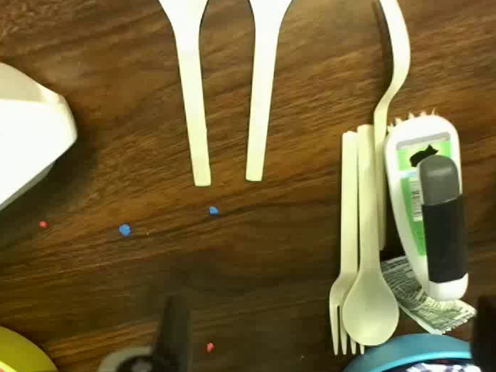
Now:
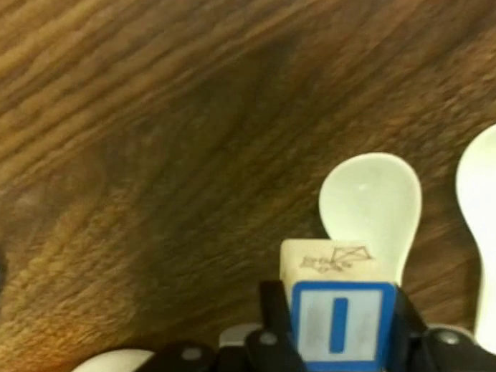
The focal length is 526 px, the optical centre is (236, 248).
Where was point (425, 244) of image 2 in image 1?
[219, 11]
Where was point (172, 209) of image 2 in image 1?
out of view
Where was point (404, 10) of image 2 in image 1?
out of view
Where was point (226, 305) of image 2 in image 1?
[76, 39]
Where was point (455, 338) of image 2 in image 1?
on the gripper
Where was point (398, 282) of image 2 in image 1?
[200, 39]
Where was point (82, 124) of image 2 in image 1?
out of view
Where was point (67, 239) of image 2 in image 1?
out of view
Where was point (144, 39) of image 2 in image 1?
out of view
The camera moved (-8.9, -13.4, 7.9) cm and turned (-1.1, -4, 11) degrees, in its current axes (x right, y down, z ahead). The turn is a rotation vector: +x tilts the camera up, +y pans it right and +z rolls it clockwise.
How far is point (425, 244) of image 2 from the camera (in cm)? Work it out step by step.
Same point in image 1: (219, 11)
Lens distortion: small
With the camera's turn undone = (219, 11) rotated by (1.1, 4, -11) degrees = (209, 4)
Parallax in y = 4 − 244 = -240 px
Pixels from centre = 4 − 248 = -244 px
Depth = (focal length × move down − pixels from centre × move ahead) ÷ parallax = (526 × (-13.4) − (-244) × 7.9) ÷ (-240) = (-7048.4 − (-1927.6)) ÷ (-240) = -5120.8 ÷ (-240) = 21.3 cm
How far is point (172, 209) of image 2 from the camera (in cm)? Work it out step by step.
Same point in image 1: out of view, so can't triangulate
Depth by eye ≈ 21.0 cm
